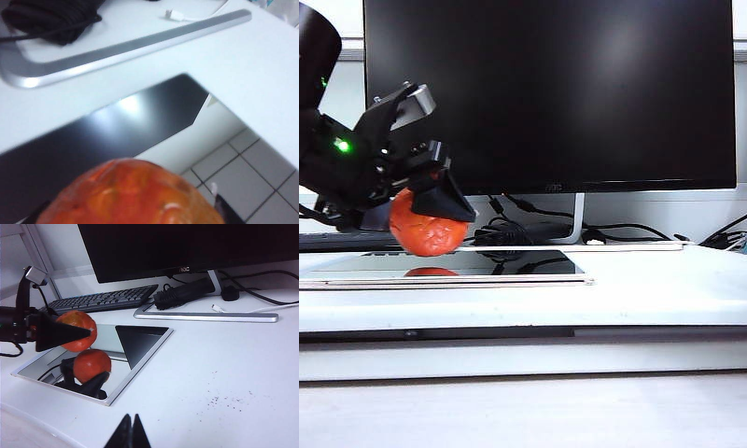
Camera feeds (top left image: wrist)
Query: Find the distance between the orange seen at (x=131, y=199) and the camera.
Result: 0.075m
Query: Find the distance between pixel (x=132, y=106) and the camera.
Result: 0.193m
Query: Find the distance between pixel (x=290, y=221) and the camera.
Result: 1.189m
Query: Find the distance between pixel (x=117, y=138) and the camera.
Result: 0.171m
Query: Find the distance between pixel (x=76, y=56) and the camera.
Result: 0.220m
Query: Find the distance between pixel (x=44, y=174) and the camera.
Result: 0.147m
